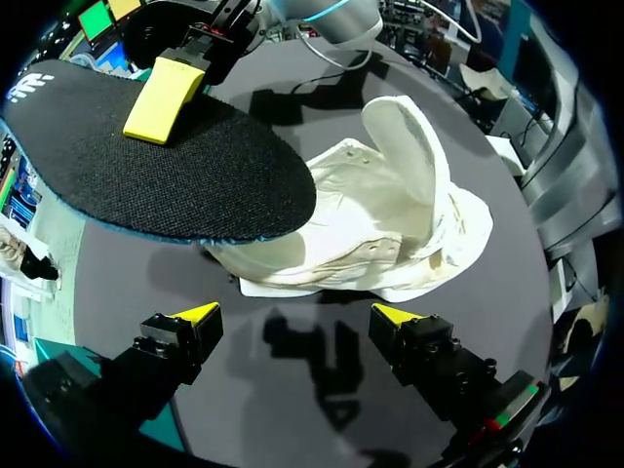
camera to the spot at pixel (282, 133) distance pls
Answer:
11.9 in
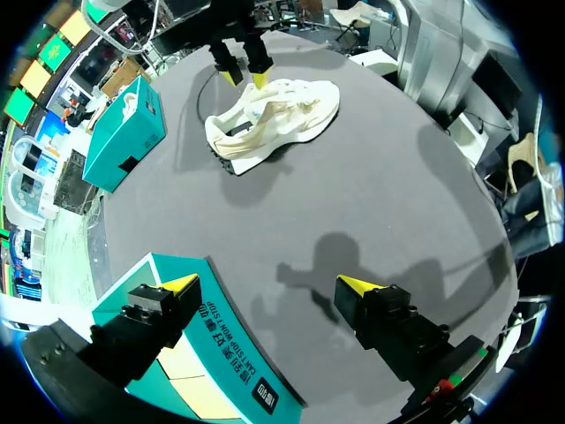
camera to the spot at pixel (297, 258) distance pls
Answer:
11.7 in
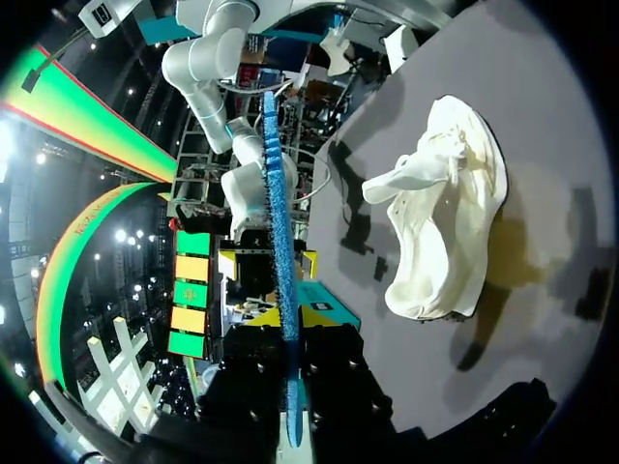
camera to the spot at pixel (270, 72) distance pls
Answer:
163.4 in
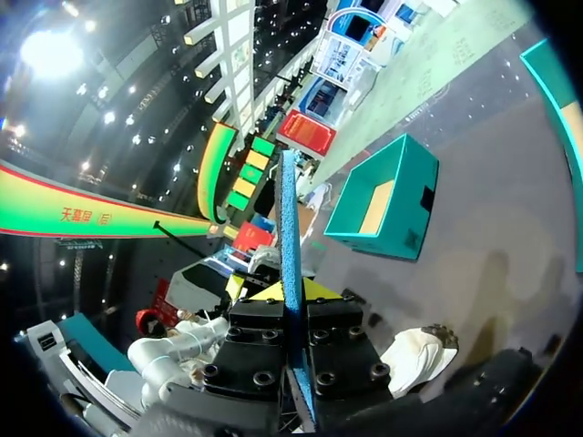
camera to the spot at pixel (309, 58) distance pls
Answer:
300.8 in
